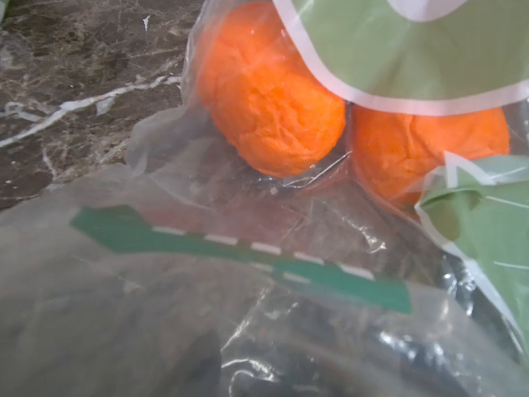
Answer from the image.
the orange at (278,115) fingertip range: 7.6 centimeters.
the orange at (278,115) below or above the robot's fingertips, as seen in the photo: Above.
